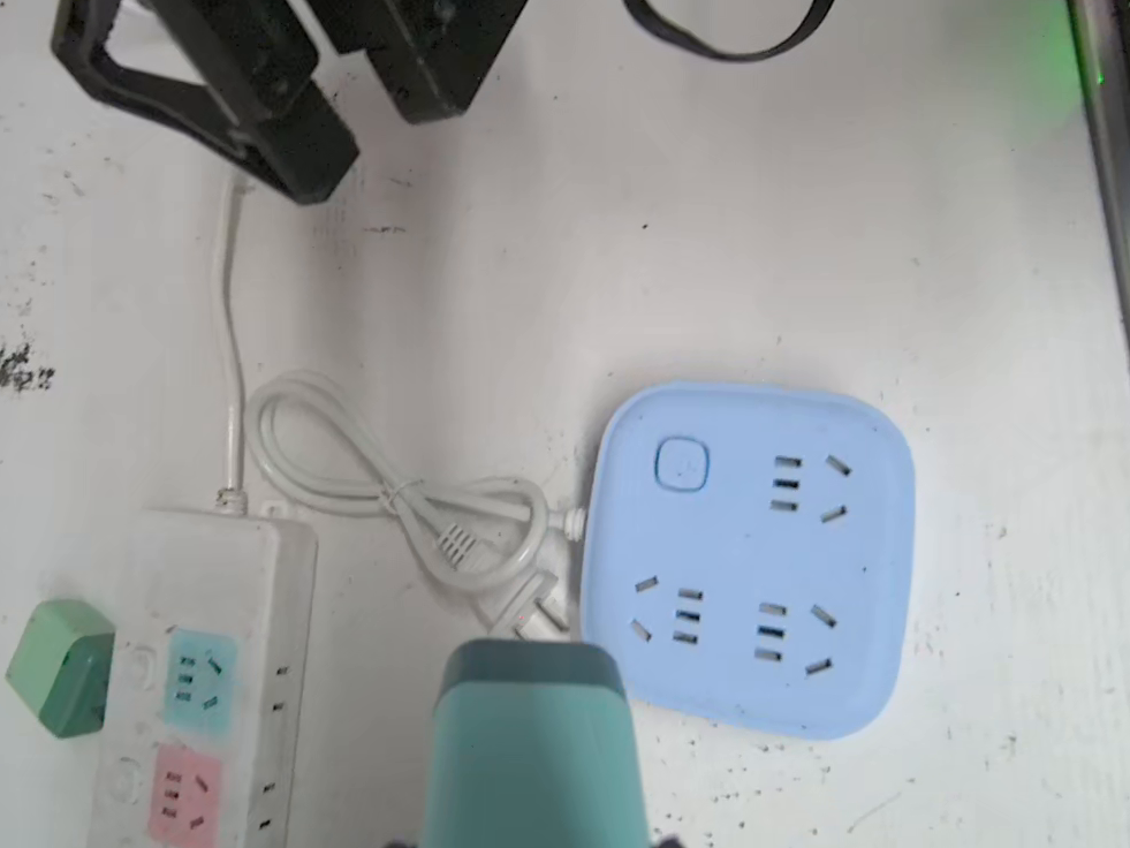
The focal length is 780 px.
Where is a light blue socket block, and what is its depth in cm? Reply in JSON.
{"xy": [744, 577], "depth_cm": 23.8}
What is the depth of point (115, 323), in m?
0.393
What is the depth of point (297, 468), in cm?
33.7
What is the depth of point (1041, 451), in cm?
24.0
